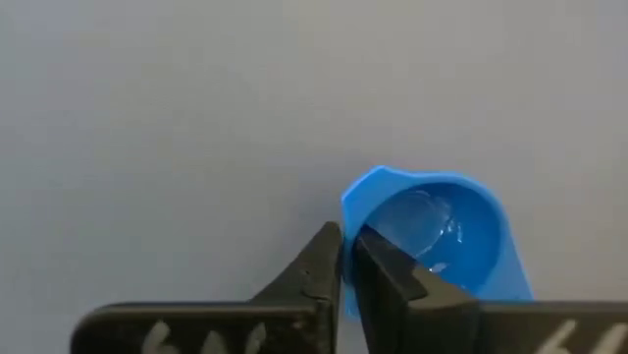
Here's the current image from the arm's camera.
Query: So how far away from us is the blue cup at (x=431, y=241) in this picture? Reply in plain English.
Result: Relative to the camera, the blue cup at (x=431, y=241) sits at a depth of 13 centimetres.
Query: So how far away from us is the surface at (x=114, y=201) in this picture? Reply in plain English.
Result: Relative to the camera, the surface at (x=114, y=201) sits at a depth of 9 centimetres.
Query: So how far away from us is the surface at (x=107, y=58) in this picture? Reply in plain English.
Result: Relative to the camera, the surface at (x=107, y=58) sits at a depth of 9 centimetres.
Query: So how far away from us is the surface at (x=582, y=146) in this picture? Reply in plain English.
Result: Relative to the camera, the surface at (x=582, y=146) sits at a depth of 14 centimetres.
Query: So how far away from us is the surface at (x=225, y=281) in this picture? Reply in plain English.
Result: Relative to the camera, the surface at (x=225, y=281) sits at a depth of 10 centimetres.
